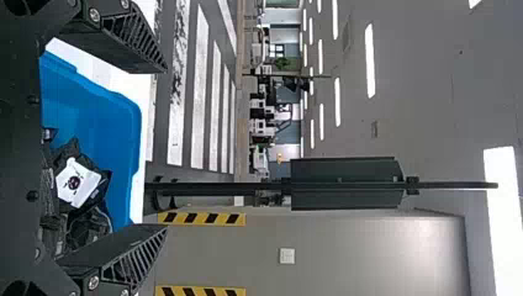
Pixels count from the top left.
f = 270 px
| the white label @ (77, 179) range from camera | 39.1 centimeters |
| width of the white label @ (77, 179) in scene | 5.7 centimeters |
